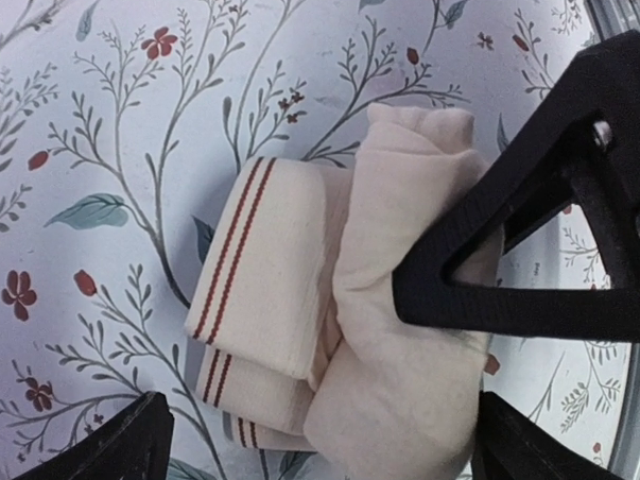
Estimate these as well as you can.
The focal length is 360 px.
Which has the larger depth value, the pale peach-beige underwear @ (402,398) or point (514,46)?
point (514,46)
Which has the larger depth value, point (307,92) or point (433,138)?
point (307,92)
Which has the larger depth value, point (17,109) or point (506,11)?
point (506,11)
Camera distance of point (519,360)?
0.126 metres
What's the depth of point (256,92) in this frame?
0.118 metres
